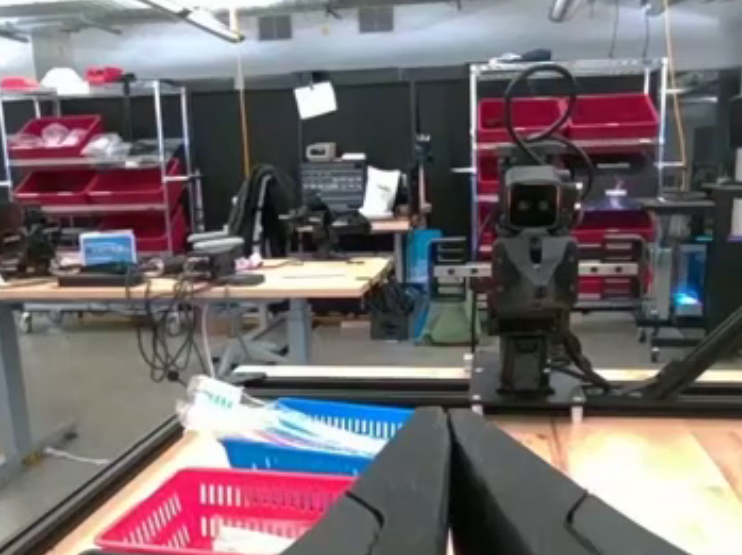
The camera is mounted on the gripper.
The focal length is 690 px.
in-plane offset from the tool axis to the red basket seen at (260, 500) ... Left: 102mm, down: 232mm
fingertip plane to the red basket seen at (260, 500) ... 326mm
